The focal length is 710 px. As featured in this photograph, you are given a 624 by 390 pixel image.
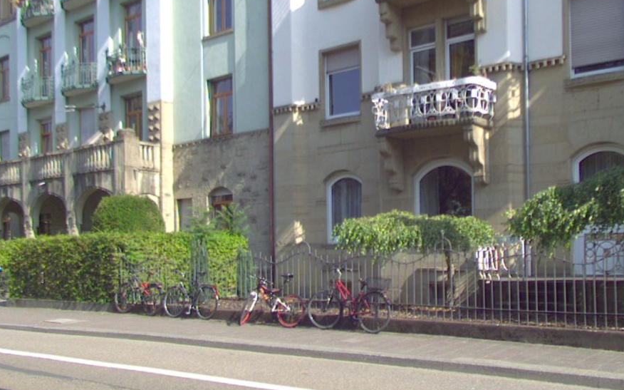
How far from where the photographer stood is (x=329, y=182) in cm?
2137

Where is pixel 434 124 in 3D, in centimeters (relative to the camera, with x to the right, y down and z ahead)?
(297, -164, 1728)

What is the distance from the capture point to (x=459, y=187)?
2332cm

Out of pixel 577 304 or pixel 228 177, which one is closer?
pixel 577 304

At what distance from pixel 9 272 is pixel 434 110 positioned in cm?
1526

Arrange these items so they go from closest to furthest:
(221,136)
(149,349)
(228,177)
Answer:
1. (149,349)
2. (228,177)
3. (221,136)

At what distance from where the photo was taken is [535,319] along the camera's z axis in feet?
40.9

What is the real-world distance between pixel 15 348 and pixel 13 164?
1836 cm

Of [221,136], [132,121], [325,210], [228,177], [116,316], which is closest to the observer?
[116,316]

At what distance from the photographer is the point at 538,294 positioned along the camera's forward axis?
1359cm

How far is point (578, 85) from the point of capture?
54.2ft

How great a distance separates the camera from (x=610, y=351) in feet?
32.4

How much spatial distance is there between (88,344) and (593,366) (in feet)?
28.1

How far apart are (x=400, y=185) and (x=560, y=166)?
4130mm

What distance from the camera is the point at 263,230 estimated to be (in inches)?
889

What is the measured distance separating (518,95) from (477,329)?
8.00 m

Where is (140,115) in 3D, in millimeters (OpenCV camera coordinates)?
(-6392, -2857, 26765)

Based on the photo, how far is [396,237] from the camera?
14.0 m

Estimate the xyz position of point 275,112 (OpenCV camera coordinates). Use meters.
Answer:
(-1.14, -2.46, 22.12)

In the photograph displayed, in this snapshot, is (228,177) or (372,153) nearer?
(372,153)

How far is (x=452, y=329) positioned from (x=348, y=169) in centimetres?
969

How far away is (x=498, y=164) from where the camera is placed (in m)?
17.3

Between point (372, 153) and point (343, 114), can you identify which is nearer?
point (372, 153)
